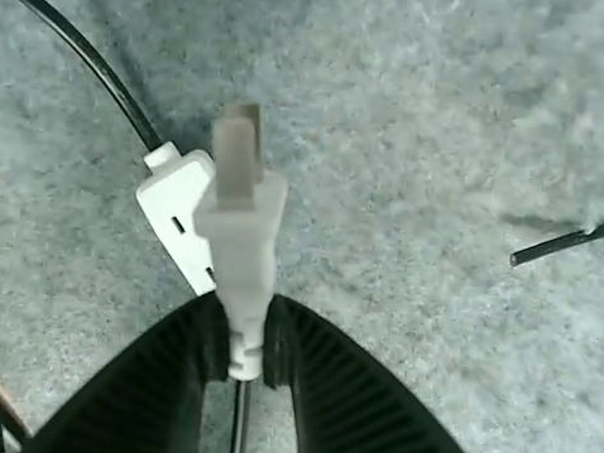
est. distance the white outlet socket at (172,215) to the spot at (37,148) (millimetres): 57
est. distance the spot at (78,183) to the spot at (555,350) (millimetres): 198
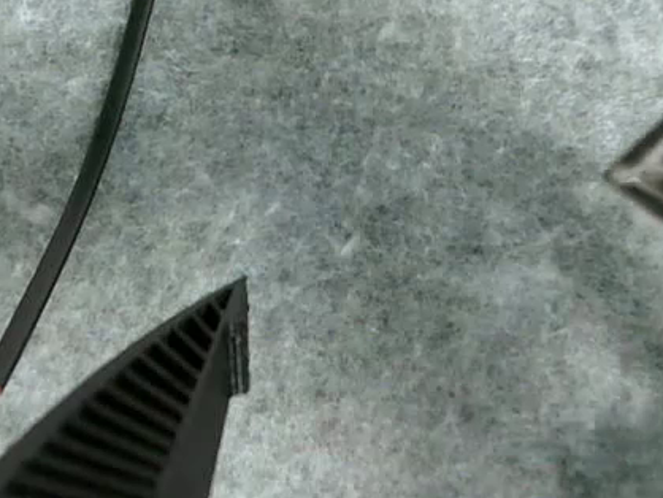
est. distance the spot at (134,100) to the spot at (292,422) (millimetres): 94
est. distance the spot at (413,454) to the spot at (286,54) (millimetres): 109
